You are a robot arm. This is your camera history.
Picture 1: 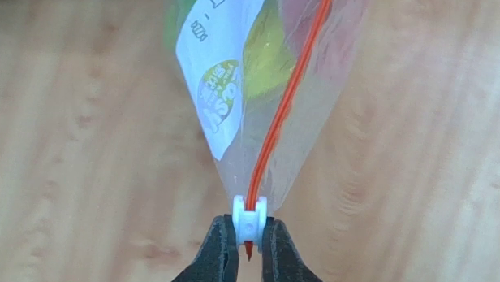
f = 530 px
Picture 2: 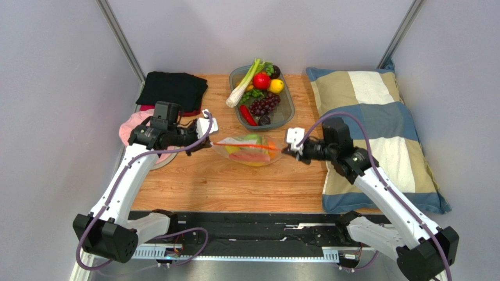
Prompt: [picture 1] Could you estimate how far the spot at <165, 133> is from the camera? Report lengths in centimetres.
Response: I'd say 38.7 centimetres.

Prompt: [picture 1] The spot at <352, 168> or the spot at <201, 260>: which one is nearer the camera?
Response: I'd say the spot at <201, 260>.

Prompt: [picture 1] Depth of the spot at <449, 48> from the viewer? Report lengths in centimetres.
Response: Roughly 35.0 centimetres from the viewpoint.

